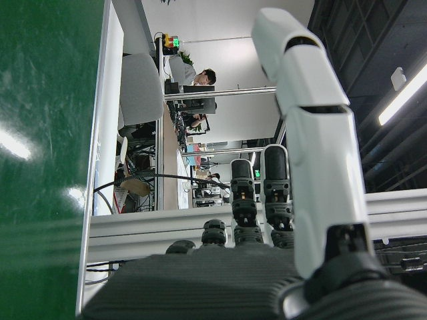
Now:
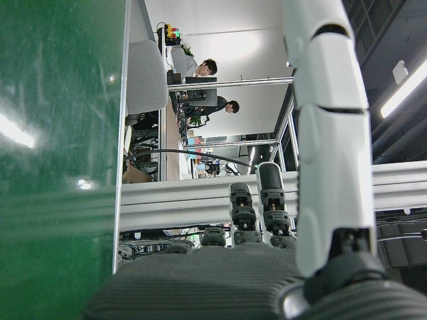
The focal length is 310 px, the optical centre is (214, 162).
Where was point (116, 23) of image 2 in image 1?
[88, 59]
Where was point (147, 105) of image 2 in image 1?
[143, 115]
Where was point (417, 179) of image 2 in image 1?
[395, 208]
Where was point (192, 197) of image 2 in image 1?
[169, 227]
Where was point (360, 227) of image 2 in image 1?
on the gripper
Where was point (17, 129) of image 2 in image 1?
out of view
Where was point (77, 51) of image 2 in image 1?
[35, 102]
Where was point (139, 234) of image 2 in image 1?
[117, 263]
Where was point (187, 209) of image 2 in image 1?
[164, 239]
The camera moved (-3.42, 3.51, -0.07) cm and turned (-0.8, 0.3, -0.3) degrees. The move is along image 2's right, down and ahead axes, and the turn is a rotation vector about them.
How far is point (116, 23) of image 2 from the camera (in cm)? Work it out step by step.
Match in image 1: (88, 59)
Lens distortion: small
Corrected for the turn = (88, 59) rotated by (0.8, -0.3, 0.3) degrees = (86, 53)
Disparity in x = 86 - 116 = -30 px
Pixels from centre = 86 - 214 = -128 px
Depth = (focal length * move right - pixels from centre * move ahead) / disparity = (310 * (-3.42) - (-128) * (-0.07)) / (-30) = (-1060.2 - 8.96) / (-30) = -1069.16 / (-30) = 35.6 cm
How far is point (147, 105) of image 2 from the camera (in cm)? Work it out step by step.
Match in image 1: (143, 115)
Lens distortion: small
Corrected for the turn = (143, 115) rotated by (0.8, -0.3, 0.3) degrees = (141, 110)
Disparity in x = 141 - 147 = -6 px, too small to triangulate
Depth: about 183.1 cm
